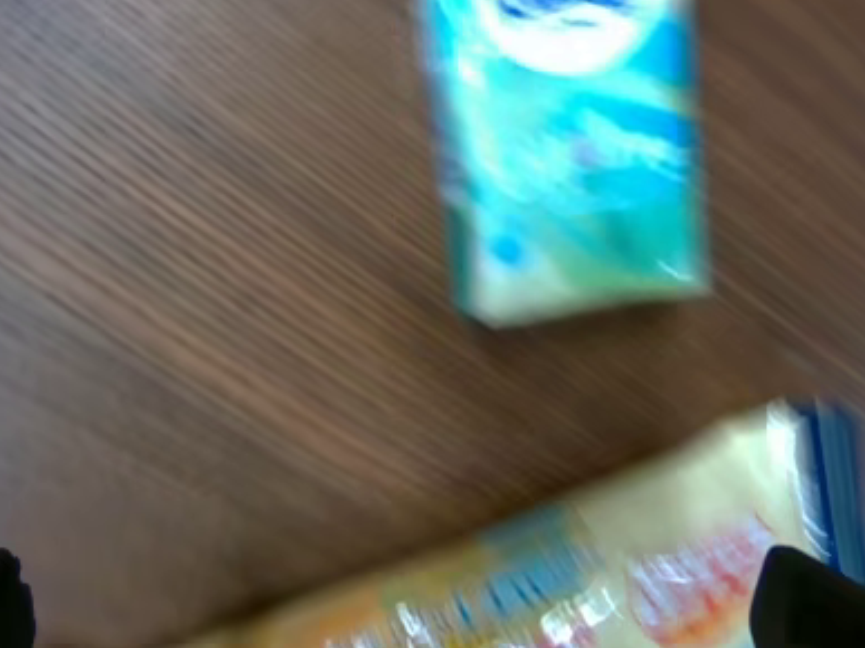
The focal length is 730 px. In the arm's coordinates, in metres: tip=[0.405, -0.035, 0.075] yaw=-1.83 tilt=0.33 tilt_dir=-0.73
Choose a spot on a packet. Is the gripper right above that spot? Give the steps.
Packet: pixel (557, 41)
Going straight down, the gripper lands at: (334, 407)
Error right in the picture ≈ 0.043 m
Error up in the picture ≈ 0.084 m
Picture right, in the arm's axes = (cos(yaw), sin(yaw)) = (cos(-1.83), sin(-1.83)) = (-0.256, -0.967)
Picture up, in the arm's axes = (-sin(yaw), cos(yaw)) = (0.967, -0.256)
Move = error right × picture right + error up × picture up = 0.043 × (-0.256, -0.967) + 0.084 × (0.967, -0.256) = (0.070, -0.063) m
Target = tip + move = (0.405, -0.035) + (0.070, -0.063) = (0.475, -0.098) m
Length of the move = √(0.070² + (-0.063)²) = 0.094 m
Lined up (within 0.02 m)? 0.094 ≥ 0.02, so no
